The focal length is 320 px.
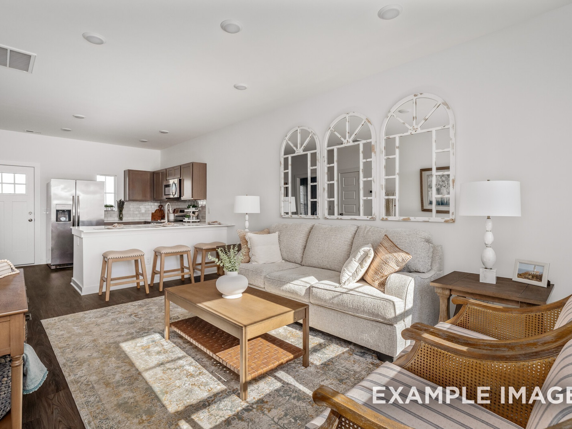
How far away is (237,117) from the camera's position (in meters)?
5.23

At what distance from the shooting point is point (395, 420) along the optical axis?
3.72 ft

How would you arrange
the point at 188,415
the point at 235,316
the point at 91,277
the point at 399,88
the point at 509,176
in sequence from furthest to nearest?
the point at 91,277 > the point at 399,88 > the point at 509,176 > the point at 235,316 > the point at 188,415

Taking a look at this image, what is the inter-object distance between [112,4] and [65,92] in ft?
7.48

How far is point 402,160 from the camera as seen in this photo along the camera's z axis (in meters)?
3.37

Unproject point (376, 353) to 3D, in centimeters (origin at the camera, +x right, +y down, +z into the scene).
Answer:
(73, 111, 256)

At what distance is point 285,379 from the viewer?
7.18 ft

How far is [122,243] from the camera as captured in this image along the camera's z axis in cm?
465

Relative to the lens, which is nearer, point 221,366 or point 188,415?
point 188,415

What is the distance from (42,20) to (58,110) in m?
2.66

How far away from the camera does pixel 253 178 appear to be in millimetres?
5217

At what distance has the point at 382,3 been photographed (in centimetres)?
237

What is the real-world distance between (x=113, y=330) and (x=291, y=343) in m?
1.71

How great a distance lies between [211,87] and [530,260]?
3740mm

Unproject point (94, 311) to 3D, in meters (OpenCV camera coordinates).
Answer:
(-2.17, 1.10, 3.59)

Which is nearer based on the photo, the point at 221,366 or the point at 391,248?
the point at 221,366

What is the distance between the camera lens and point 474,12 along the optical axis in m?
2.50

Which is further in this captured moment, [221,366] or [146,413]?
[221,366]

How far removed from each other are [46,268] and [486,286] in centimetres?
726

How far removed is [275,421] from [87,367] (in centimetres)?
151

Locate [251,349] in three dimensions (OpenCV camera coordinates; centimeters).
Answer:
(-25, 98, 231)

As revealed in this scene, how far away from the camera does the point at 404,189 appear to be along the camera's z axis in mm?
3368

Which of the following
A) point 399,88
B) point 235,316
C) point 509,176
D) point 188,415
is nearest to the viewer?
point 188,415
